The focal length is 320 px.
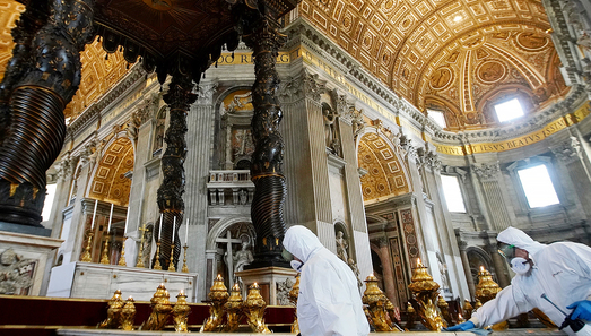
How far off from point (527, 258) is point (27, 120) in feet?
12.7

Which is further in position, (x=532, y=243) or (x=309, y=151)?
(x=309, y=151)

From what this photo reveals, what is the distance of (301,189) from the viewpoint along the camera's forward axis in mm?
9846

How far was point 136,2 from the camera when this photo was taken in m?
5.21

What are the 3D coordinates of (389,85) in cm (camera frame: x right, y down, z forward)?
(453, -408, 1658)

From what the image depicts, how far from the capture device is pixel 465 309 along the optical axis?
9.55 feet

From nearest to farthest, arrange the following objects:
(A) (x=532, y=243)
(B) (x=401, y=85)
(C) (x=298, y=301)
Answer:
(C) (x=298, y=301) < (A) (x=532, y=243) < (B) (x=401, y=85)

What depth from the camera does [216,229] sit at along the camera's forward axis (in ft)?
30.1

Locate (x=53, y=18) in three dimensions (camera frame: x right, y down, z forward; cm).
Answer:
(-234, -144, 291)

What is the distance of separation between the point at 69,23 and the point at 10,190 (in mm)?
1681

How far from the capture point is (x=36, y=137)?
2.58 m

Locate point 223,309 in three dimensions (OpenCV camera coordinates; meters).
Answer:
(-0.55, 1.05, 2.32)

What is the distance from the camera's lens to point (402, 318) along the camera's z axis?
1225cm

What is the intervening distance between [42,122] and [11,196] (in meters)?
0.67

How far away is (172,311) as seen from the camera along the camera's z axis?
2419 mm

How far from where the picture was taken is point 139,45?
5.99 m

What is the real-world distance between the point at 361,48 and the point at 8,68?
44.0 ft

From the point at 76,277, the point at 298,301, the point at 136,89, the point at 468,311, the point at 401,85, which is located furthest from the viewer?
the point at 401,85

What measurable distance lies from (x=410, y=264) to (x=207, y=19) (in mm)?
11879

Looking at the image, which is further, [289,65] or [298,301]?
[289,65]

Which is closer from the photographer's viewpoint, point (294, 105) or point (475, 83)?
point (294, 105)

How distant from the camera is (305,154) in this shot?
1016 cm

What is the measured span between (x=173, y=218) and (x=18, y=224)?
126 inches
